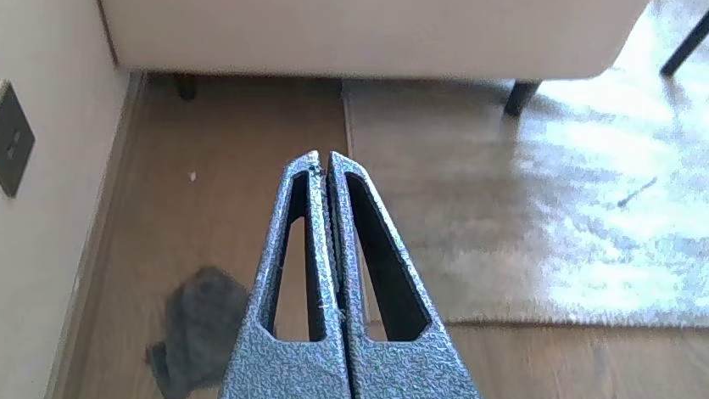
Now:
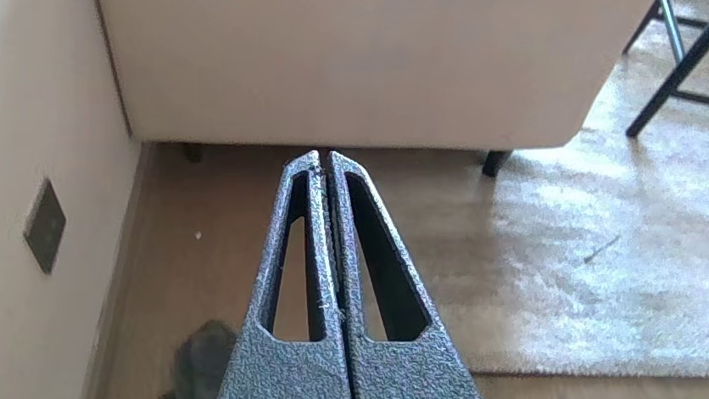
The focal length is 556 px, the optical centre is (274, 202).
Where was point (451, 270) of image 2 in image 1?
[472, 213]
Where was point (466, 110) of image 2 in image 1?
[492, 32]
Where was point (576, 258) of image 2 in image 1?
[609, 202]
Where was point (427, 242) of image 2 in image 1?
[445, 185]
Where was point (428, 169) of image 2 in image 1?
[445, 108]
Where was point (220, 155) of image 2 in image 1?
[216, 93]
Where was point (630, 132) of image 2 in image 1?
[666, 71]
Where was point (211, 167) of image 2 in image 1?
[207, 105]
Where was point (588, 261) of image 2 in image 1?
[622, 205]
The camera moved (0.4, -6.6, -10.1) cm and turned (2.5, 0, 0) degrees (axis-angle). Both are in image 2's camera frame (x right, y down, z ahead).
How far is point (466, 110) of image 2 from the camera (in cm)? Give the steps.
Same point in image 1: (492, 32)
Lens distortion: small
Corrected for the turn = (492, 32) rotated by (-2.5, 0, 0) degrees = (489, 58)
Parallax in y = 58 − 110 = -52 px
Pixels from centre = 58 − 202 = -144 px
Depth = (focal length × move down − pixels from centre × move ahead) ÷ parallax = (556 × (-6.6) − (-144) × (-10.1)) ÷ (-52) = (-3669.6 − 1454.4) ÷ (-52) = -5124 ÷ (-52) = 98.5 cm
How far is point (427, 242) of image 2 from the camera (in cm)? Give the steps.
Same point in image 1: (445, 185)
Lens distortion: small
Corrected for the turn = (445, 185) rotated by (-2.5, 0, 0) degrees = (445, 209)
Parallax in y = 209 − 242 = -33 px
Pixels from centre = 209 − 202 = 7 px
Depth = (focal length × move down − pixels from centre × move ahead) ÷ parallax = (556 × (-6.6) − 7 × (-10.1)) ÷ (-33) = (-3669.6 − (-70.7)) ÷ (-33) = -3598.9 ÷ (-33) = 109.1 cm
